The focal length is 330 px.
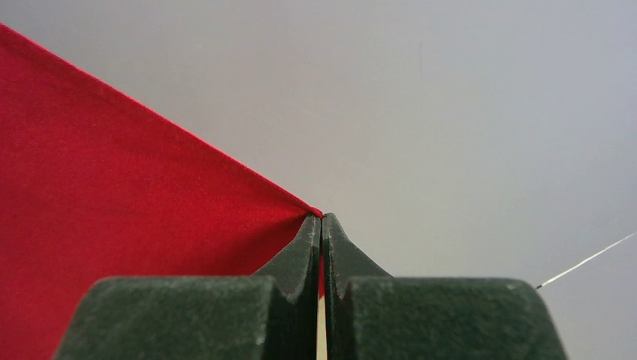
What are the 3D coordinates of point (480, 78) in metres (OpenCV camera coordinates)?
(0.204, -0.141, 0.424)

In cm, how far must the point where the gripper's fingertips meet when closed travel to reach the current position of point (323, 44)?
34.3

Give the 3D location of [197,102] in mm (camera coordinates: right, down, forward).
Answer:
(-197, -129, 504)

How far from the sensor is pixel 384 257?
0.65 metres

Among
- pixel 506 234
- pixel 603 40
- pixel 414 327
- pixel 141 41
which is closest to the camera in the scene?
pixel 414 327

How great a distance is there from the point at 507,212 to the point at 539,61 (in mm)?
239

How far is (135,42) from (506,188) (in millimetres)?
594

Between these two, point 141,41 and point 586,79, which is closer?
point 586,79

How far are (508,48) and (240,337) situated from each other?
0.47 metres

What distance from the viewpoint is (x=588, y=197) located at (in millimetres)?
493

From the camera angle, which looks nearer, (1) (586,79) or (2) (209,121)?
(1) (586,79)

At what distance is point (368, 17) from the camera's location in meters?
0.40

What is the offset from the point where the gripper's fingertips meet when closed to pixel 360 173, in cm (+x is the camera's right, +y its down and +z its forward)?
(6.0, -3.5, 38.4)

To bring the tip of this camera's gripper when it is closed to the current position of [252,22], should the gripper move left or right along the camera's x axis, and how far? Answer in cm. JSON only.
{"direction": "left", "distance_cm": 9.2}

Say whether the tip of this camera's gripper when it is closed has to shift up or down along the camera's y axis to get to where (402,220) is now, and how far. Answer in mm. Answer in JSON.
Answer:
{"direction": "down", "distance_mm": 46}

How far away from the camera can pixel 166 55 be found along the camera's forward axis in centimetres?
46.6

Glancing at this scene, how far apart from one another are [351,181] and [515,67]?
0.919ft

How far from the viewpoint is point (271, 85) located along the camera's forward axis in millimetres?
468

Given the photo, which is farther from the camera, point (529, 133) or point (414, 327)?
point (529, 133)

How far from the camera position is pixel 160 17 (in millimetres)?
433

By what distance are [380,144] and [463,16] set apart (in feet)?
0.64

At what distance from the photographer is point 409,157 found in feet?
1.65

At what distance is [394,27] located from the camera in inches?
15.90

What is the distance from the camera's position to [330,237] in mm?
108

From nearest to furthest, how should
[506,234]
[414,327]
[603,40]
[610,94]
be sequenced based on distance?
1. [414,327]
2. [603,40]
3. [610,94]
4. [506,234]

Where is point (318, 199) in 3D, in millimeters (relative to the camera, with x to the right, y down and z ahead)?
(-12, 26, 585)

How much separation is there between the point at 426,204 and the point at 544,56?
10.37 inches
